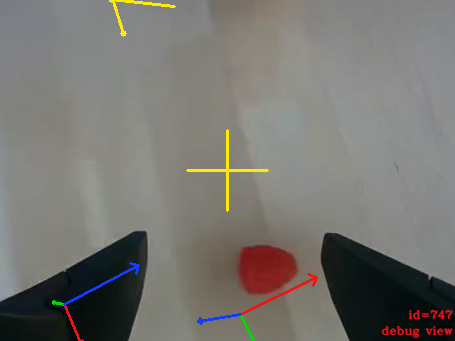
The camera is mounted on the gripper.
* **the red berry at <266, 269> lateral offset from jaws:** right by 1.7 cm
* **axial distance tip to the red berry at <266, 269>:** 3.5 cm
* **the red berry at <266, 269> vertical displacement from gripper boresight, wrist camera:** down by 3.2 cm
